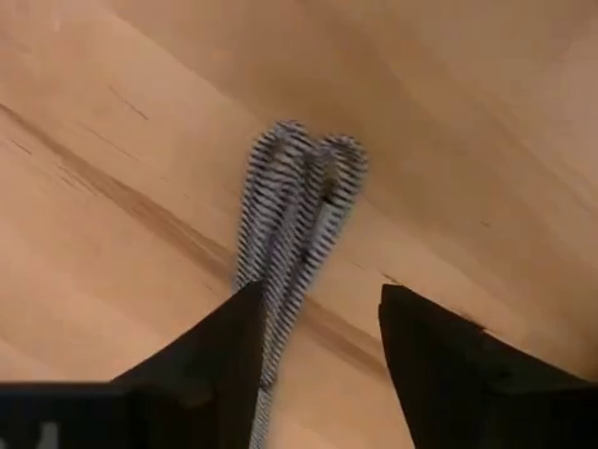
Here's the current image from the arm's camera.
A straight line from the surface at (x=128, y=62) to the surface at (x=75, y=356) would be 113 mm long.
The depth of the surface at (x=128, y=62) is 118 mm.
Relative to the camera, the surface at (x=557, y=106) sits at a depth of 119 mm.
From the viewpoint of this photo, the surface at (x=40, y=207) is 134 mm away.
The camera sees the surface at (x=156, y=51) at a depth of 116 mm.
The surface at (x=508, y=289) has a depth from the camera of 140 mm.
